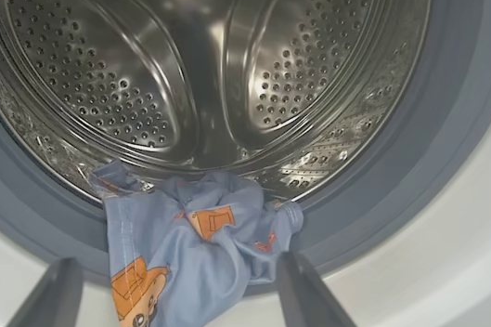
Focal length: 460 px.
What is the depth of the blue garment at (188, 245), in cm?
31.1
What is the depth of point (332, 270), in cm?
31.6
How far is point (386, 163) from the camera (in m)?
0.292
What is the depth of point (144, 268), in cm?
29.8
